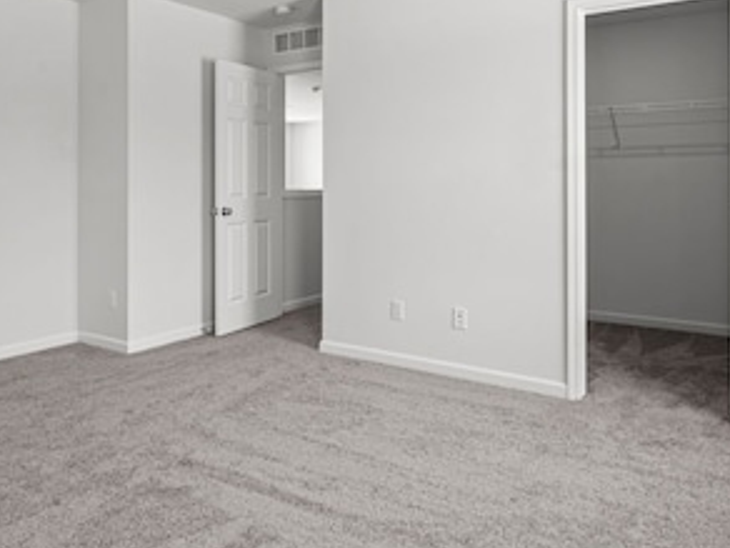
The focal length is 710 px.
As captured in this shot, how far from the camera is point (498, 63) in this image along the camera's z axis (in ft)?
12.7

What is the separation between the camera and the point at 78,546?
2215mm

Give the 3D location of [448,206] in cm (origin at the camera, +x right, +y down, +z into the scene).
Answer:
(47, -41, 412)

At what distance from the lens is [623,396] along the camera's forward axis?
12.8 feet

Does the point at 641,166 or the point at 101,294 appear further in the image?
the point at 641,166

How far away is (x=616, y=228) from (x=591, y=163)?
22.7 inches

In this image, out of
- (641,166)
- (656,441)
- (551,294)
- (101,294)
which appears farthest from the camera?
(641,166)

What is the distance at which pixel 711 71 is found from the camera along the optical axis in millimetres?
5345

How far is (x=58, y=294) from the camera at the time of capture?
15.6 ft

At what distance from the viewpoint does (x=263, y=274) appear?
5.63 metres

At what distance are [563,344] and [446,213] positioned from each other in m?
0.94

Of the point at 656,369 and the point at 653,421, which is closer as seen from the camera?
the point at 653,421

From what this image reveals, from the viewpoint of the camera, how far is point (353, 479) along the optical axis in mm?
2786

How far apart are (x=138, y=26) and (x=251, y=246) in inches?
72.5

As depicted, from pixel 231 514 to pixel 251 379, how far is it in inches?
64.6

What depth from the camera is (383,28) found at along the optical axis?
13.8 ft

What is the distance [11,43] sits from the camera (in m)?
4.26

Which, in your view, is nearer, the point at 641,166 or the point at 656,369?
the point at 656,369

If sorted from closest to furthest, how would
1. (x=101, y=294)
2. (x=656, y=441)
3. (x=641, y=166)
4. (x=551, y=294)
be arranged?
(x=656, y=441)
(x=551, y=294)
(x=101, y=294)
(x=641, y=166)

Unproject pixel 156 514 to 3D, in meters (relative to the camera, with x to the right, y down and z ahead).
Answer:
(-0.71, 0.80, 2.44)

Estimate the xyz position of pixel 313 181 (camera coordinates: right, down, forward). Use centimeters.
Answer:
(-79, -142, 1046)

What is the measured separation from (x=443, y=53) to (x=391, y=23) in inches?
16.1

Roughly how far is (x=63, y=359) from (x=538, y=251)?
2.97 metres
